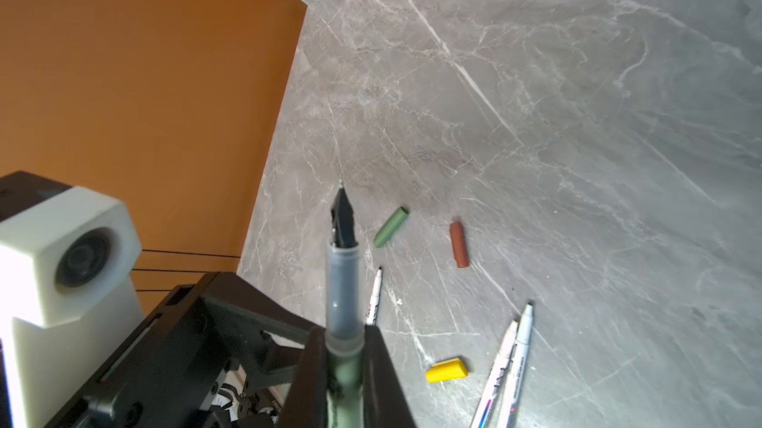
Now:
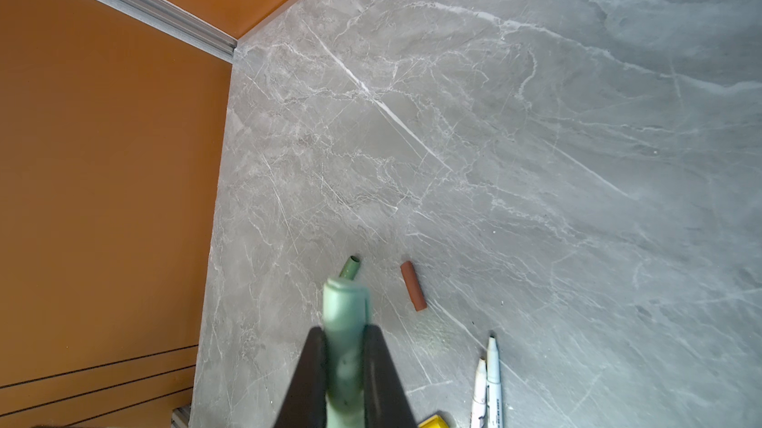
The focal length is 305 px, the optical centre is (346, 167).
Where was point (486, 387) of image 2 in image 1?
[513, 345]
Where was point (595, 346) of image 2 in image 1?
[636, 333]
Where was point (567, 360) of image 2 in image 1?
[602, 340]
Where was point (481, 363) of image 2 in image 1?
[514, 324]
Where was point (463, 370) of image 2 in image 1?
[492, 327]
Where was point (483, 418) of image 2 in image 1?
[504, 370]
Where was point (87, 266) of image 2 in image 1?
[160, 165]
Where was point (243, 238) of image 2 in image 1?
[295, 172]
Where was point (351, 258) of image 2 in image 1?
[400, 208]
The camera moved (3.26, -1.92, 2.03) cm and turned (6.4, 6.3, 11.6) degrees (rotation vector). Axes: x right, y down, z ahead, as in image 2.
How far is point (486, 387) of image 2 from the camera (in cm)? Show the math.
Match in image 1: (513, 345)
Lens distortion: small, but non-square pixels can throw off triangulation
Depth by eye ≈ 23.8 cm
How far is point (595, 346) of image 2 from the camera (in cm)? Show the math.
Match in image 1: (636, 333)
Lens distortion: small, but non-square pixels can throw off triangulation
Depth by eye ≈ 20.4 cm
